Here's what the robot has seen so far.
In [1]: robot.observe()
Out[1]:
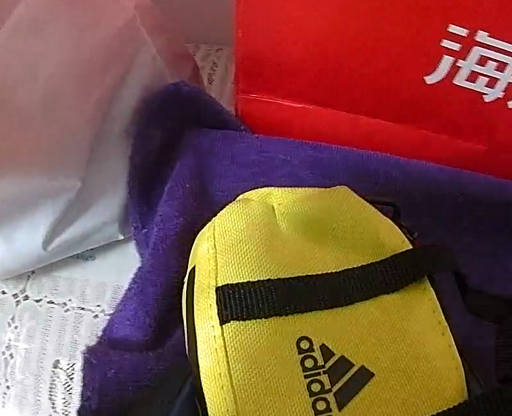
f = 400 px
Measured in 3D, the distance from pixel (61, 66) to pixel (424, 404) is 143 mm.
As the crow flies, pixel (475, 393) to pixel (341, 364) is 34 mm.
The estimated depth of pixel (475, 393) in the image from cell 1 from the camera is 76 mm.
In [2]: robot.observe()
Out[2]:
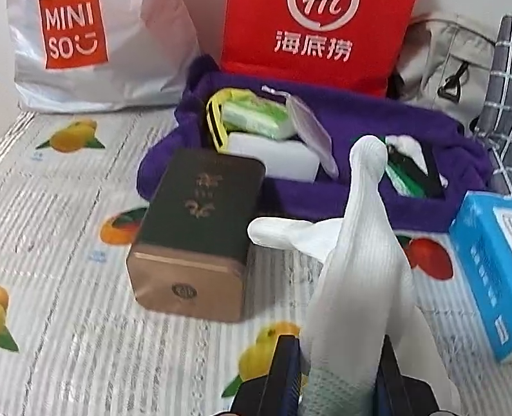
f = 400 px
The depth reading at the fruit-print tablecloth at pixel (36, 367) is 239 mm.
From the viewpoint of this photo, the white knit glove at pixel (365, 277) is 116 mm away.
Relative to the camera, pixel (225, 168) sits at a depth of 313 mm.
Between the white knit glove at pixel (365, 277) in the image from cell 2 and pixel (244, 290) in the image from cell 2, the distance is 151 mm.
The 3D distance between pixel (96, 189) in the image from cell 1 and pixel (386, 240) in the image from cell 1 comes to 108 mm.
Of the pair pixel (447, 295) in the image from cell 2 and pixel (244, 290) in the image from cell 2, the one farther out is pixel (447, 295) in the image from cell 2.
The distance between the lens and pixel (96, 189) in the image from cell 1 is 147 mm.
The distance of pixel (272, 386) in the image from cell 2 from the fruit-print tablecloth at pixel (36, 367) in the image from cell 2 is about 234 mm.
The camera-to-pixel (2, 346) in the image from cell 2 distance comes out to 245 mm.
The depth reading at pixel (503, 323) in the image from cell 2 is 264 mm.
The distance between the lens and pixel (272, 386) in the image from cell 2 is 87 mm.
